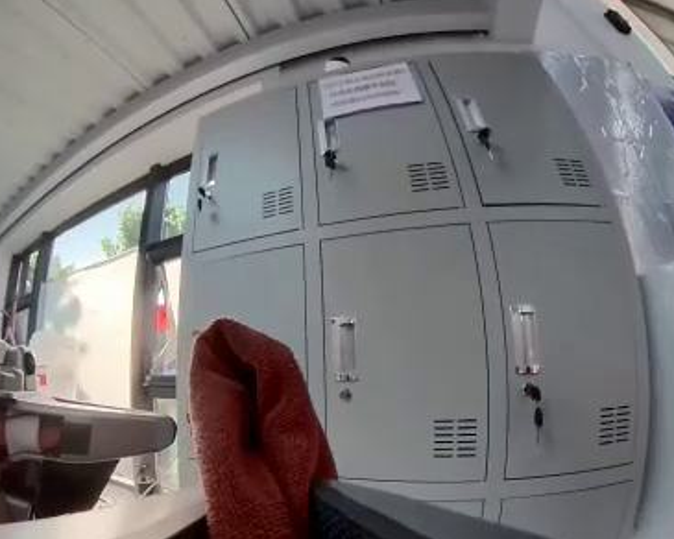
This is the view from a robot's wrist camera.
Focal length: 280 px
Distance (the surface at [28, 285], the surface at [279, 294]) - 354 centimeters
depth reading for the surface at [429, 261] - 48 centimeters
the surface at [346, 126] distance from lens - 61 centimeters
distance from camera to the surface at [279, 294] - 50 centimeters
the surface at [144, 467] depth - 102 centimeters
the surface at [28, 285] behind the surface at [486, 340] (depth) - 156 centimeters
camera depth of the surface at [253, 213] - 58 centimeters
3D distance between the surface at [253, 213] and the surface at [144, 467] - 151 centimeters
